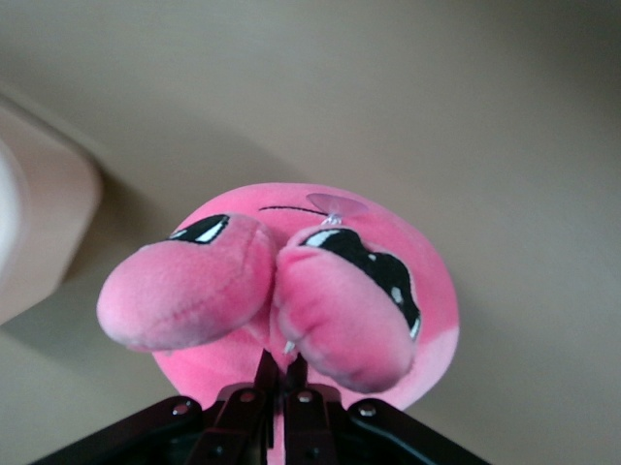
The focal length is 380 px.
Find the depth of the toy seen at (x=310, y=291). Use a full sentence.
The toy seen at (x=310, y=291) has a depth from the camera of 12.0 centimetres.
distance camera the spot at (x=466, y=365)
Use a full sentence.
The spot at (x=466, y=365) sits 41.1 centimetres from the camera.
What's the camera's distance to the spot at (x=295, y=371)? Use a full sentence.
From the lens, the spot at (x=295, y=371) is about 13.6 centimetres away.
